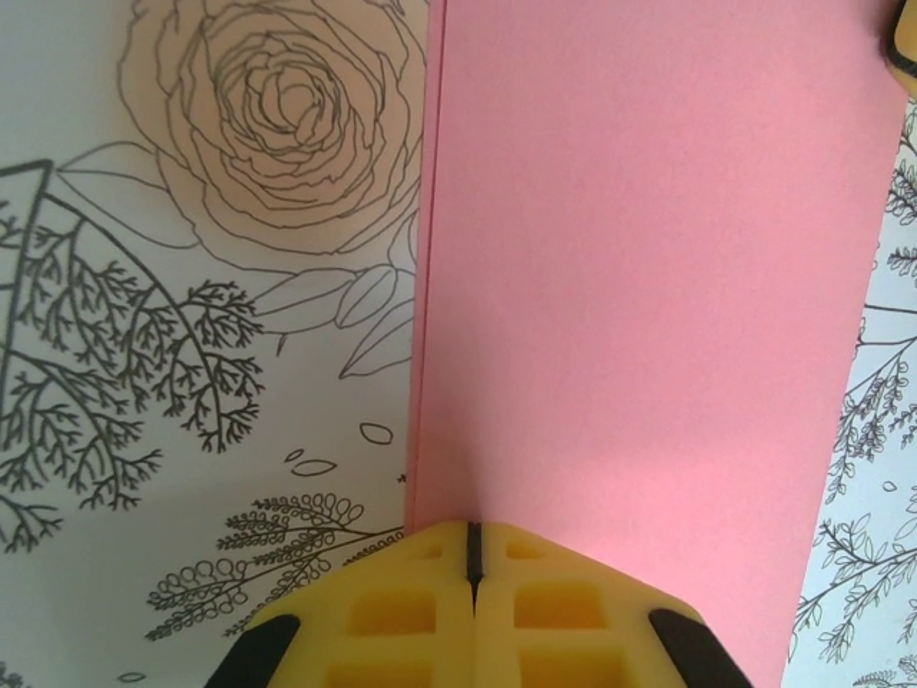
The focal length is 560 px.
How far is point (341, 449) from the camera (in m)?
0.08
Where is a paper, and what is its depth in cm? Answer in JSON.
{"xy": [211, 158], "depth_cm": 6.8}
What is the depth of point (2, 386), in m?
0.07
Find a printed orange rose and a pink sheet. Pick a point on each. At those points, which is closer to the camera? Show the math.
Printed orange rose: pixel (278, 108), depth ≈ 6.9 cm
Pink sheet: pixel (656, 194), depth ≈ 8.9 cm
Depths: 6.9 < 8.9
Closer: printed orange rose
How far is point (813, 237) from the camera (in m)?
0.10
